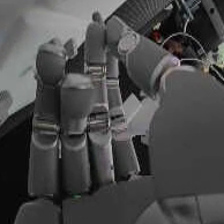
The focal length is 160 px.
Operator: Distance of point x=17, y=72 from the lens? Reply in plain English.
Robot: Depth: 172 millimeters.
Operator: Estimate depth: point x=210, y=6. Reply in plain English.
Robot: Somewhere near 897 millimeters.
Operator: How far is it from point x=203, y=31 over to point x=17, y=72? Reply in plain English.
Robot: Approximately 1306 millimeters.
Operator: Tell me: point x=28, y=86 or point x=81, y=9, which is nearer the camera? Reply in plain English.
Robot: Point x=81, y=9 is the nearer one.
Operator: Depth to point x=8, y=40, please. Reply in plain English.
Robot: 112 millimeters from the camera.
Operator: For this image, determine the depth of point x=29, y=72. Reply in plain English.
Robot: The depth is 201 millimeters.
